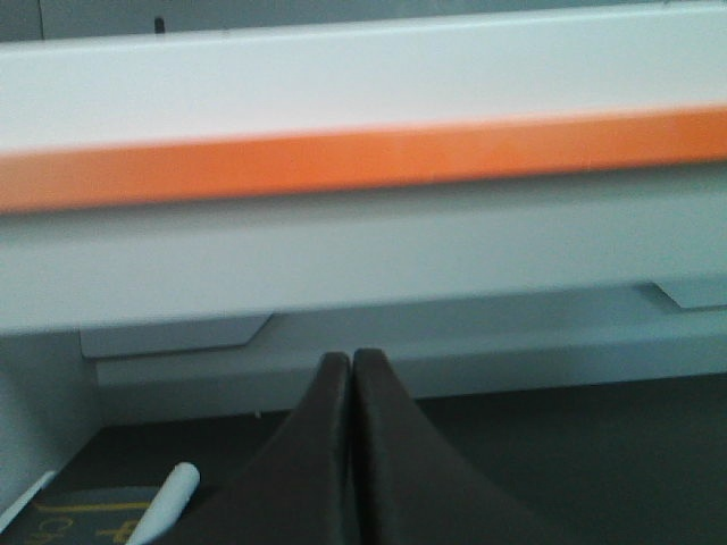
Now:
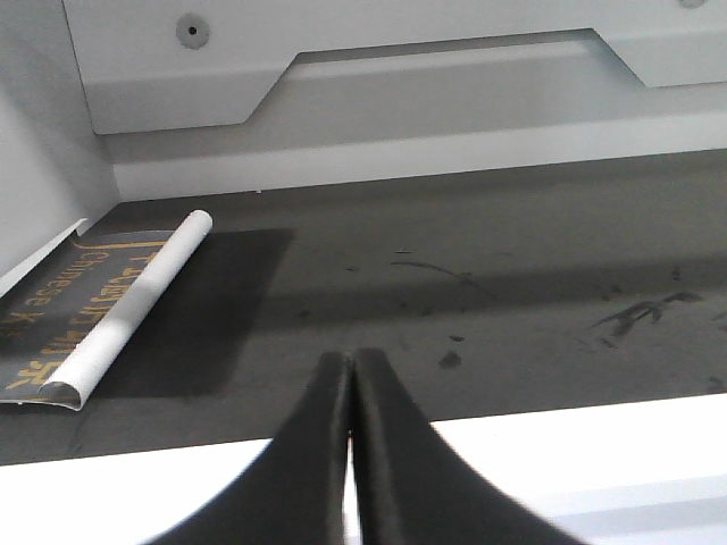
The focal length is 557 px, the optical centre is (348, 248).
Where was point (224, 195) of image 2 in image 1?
[219, 422]
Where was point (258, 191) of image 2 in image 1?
[257, 415]
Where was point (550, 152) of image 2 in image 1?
[582, 374]
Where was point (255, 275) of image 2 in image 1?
out of view
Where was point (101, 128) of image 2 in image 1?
[91, 351]
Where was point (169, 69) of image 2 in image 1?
hidden
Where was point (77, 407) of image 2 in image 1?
out of view
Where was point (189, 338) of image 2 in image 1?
out of view
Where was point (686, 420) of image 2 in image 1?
out of view
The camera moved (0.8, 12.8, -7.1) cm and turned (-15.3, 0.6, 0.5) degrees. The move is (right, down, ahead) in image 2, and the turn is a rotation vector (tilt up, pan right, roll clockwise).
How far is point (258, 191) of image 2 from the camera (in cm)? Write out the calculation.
Match in image 1: (257, 415)
Lens distortion: small
Without the rotation = (257, 415) rotated by (15.3, -0.6, -0.5) degrees = (256, 262)
Disparity in y = 262 − 191 = 71 px
Pixels from centre = 262 − 248 = 14 px
Depth = (focal length × move down − pixels from centre × move ahead) ÷ disparity = (557 × 12.8 − 14 × (-7.1)) ÷ 71 = (7129.6 − (-99.4)) ÷ 71 = 7229 ÷ 71 = 101.8 cm
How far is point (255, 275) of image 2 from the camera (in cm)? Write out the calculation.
Match in image 1: out of view, so can't triangulate
Depth by eye ≈ 66.8 cm
